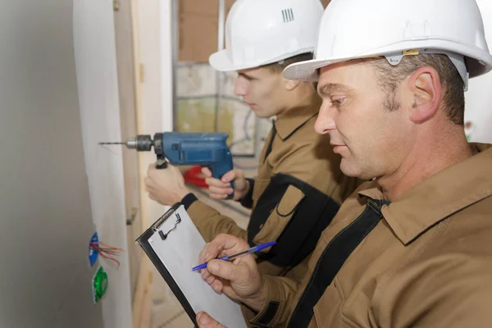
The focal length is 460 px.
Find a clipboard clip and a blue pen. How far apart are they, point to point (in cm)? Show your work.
Clipboard clip: at (164, 219), depth ≈ 75.0 cm
Blue pen: at (239, 254), depth ≈ 82.1 cm
Offset across the image ≈ 14.0 cm
Depth offset = 82.1 - 75.0 = 7.1 cm
Total distance = sqrt(offset across the image^2 + depth offset^2) = sqrt(14.0^2 + 7.1^2) = 15.7 cm
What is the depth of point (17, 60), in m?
0.624
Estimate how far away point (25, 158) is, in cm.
64.4
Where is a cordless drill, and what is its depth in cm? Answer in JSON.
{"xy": [186, 150], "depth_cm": 110.9}
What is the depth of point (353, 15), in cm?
67.7
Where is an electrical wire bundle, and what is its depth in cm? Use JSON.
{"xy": [107, 252], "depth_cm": 96.9}
